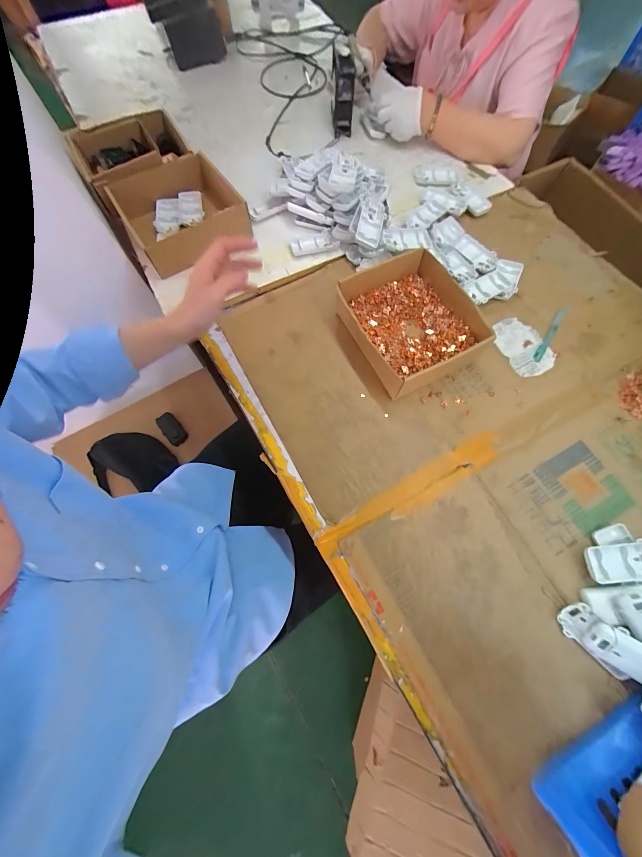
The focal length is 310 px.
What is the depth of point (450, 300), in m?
0.495
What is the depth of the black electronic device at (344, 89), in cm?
68.8
